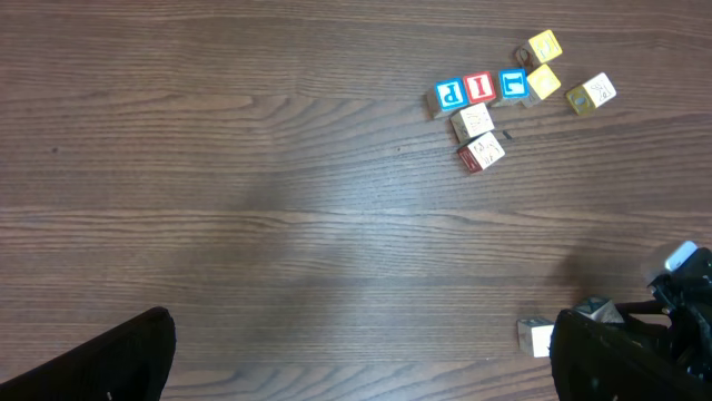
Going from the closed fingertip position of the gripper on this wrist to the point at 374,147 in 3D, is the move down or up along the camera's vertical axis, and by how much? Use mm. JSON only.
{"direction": "up", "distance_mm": 92}

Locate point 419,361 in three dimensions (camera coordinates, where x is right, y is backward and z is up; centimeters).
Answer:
(6.7, -38.5, -17.1)

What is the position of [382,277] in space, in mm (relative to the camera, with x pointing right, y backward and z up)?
(27, -387, -82)

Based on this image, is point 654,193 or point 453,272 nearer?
point 453,272

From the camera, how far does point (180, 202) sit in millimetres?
370

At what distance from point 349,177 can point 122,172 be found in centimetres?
23.3

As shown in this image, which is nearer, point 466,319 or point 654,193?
point 466,319

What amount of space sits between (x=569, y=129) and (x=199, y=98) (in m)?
0.42

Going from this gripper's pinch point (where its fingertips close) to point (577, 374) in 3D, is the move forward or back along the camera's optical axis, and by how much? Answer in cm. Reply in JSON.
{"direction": "back", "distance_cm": 1.7}

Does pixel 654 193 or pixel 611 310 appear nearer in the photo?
pixel 611 310

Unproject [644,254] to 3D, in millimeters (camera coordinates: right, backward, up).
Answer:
(337, -420, -62)

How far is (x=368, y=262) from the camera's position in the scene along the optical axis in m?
0.39

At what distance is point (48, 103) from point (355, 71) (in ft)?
1.04

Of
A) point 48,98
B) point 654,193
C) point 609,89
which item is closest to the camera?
point 48,98

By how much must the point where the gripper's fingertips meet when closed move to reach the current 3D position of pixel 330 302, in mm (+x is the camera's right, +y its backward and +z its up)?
(-27, -284, -72)

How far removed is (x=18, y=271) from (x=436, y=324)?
424 mm

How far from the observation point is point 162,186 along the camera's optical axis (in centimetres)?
36.9

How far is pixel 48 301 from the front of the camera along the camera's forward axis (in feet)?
1.15

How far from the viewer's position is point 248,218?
376 millimetres

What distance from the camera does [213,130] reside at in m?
0.38

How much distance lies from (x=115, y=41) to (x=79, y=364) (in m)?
0.42

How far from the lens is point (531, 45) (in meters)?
0.39

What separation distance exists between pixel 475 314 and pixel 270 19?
0.39 m

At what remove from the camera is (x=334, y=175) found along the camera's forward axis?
0.39m

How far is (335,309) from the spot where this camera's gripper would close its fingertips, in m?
0.30

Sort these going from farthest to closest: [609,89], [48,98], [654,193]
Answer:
[654,193]
[609,89]
[48,98]

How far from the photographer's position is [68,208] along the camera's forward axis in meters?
0.36
